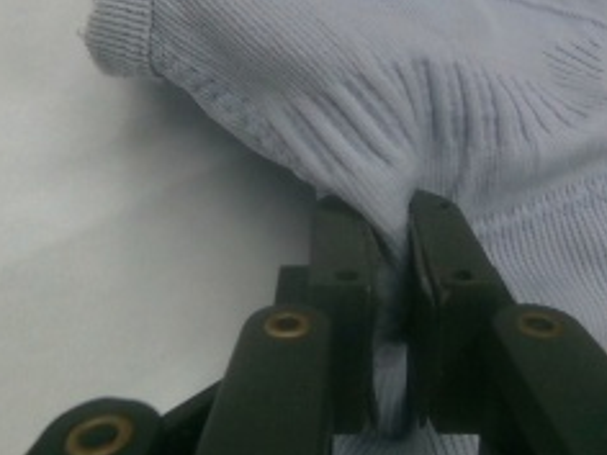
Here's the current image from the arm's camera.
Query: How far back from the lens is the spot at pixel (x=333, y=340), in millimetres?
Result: The spot at pixel (x=333, y=340) sits about 70 millimetres away.
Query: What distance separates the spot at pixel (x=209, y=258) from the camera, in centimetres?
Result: Maybe 13.0 centimetres.
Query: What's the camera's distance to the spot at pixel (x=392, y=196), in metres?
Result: Approximately 0.097 metres.
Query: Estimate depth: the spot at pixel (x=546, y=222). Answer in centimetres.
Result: The depth is 13.5 centimetres.
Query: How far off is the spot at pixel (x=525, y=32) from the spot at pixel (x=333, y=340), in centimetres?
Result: Around 13.5 centimetres, point to point.
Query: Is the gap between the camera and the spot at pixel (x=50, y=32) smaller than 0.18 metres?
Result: yep
